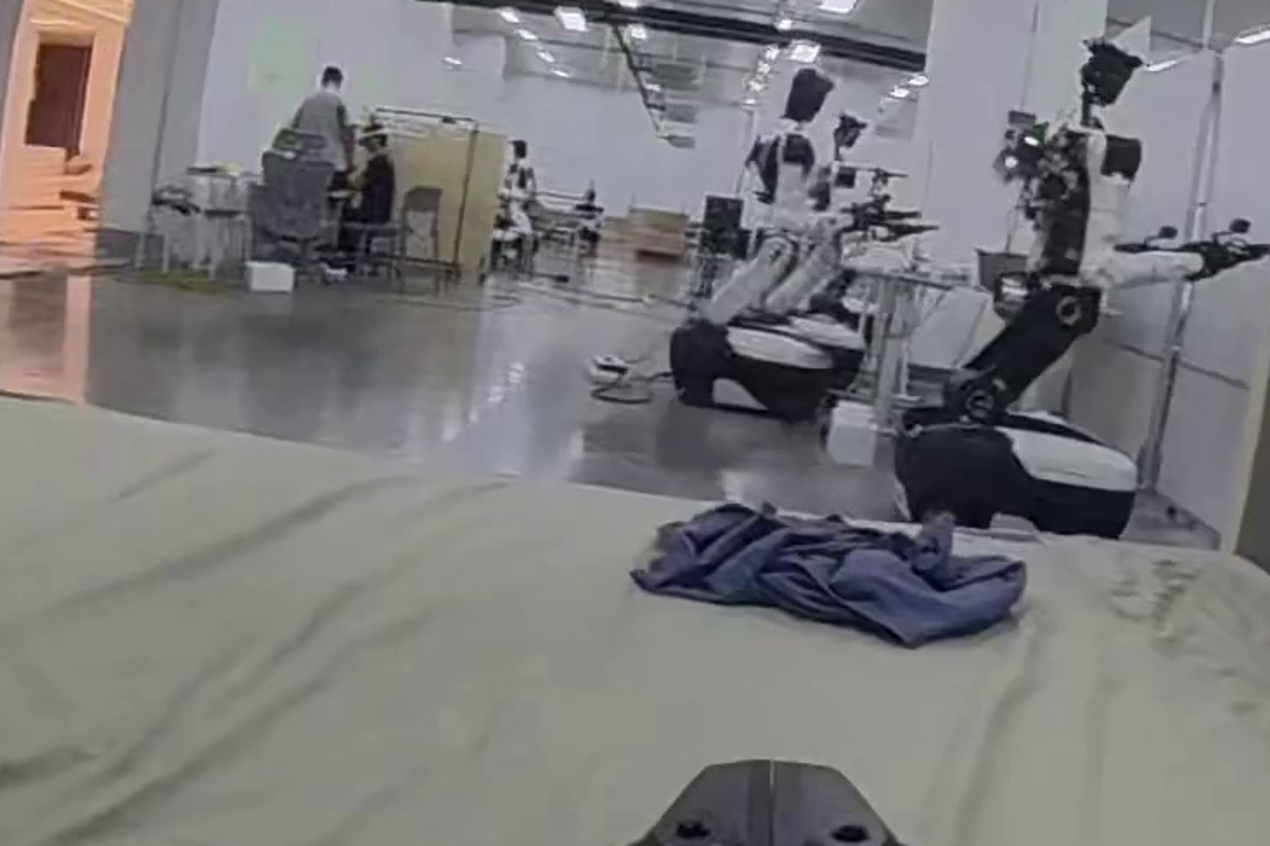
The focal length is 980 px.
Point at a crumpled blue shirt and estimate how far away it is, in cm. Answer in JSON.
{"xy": [826, 575], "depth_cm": 85.1}
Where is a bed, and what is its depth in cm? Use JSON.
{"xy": [184, 834], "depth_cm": 38.1}
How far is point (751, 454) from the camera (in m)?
3.656
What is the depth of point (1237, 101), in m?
3.217
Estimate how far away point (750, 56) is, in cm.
745.3
